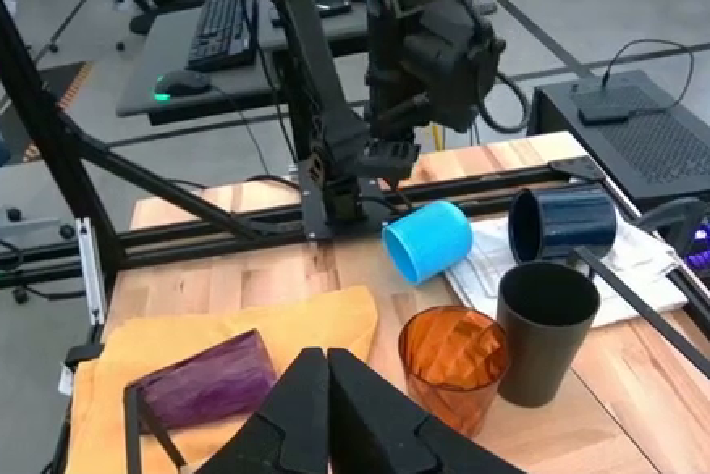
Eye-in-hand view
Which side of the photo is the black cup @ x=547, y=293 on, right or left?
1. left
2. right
2

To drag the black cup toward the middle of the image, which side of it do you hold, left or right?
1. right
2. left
2

